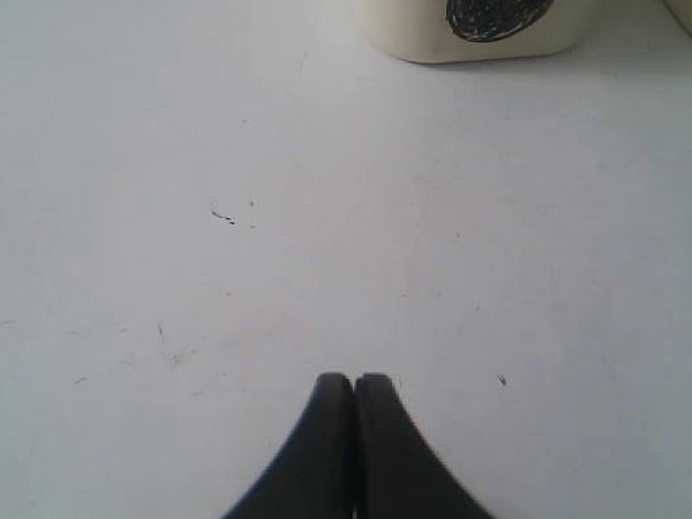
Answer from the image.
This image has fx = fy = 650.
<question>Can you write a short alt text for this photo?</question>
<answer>A robot gripper points across a scuffed, pale surface towards a cream object with rounded corners.</answer>
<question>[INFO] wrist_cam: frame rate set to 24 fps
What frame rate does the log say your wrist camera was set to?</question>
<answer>24 fps</answer>
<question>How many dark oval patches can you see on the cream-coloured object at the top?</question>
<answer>I can see one dark oval patch.</answer>
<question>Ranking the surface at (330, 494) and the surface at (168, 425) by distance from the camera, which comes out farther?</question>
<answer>the surface at (168, 425)</answer>
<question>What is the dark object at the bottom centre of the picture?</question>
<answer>It looks like my own gripper, with two dark fingers held close together.</answer>
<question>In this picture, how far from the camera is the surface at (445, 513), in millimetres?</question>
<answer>74 millimeters</answer>
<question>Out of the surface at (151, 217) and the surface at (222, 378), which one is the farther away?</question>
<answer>the surface at (151, 217)</answer>
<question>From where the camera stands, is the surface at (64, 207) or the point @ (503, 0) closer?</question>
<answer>the surface at (64, 207)</answer>
